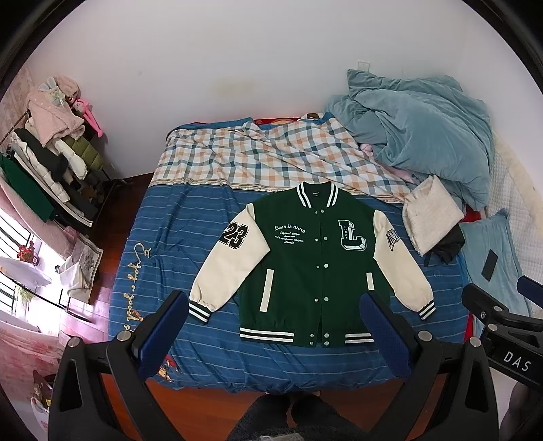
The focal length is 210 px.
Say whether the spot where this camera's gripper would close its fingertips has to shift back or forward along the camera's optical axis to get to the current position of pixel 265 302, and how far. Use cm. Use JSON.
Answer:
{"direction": "forward", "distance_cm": 51.4}

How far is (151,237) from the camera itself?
30.94 inches

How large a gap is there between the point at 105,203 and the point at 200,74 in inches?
56.92

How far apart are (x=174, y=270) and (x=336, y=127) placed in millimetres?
1035

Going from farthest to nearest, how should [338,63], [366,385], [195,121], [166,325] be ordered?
[195,121], [338,63], [366,385], [166,325]

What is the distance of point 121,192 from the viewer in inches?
61.35

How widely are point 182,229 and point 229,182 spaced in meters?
0.311

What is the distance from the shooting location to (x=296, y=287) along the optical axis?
670 millimetres

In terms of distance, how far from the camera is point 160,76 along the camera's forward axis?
0.898 metres

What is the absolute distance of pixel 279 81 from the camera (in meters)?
1.016

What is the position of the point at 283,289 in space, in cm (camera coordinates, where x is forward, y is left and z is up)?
(67.1, -3.4, -20.1)

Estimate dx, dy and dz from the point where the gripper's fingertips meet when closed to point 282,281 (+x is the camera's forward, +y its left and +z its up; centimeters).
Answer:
(55.6, -3.3, -14.3)

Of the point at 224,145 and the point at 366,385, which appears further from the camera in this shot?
the point at 224,145

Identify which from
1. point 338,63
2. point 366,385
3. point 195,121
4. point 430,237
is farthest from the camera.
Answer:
point 195,121

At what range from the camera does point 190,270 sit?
726mm

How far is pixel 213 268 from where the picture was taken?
0.722m

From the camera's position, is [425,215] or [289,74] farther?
[289,74]

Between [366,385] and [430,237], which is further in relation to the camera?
[430,237]

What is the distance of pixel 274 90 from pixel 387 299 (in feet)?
4.059

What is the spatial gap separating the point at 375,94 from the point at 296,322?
1.162m

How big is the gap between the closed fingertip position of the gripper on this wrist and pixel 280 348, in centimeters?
55.0

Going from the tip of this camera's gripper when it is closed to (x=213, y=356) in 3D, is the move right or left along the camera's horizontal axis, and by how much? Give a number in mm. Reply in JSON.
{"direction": "left", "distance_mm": 188}

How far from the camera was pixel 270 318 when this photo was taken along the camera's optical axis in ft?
1.995

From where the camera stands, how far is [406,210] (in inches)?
30.71

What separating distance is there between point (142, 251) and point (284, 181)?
27.80 inches

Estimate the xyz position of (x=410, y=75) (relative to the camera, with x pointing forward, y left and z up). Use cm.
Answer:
(85.4, -89.8, 100.0)

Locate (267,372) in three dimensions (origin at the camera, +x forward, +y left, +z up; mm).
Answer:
(525, 16, -438)
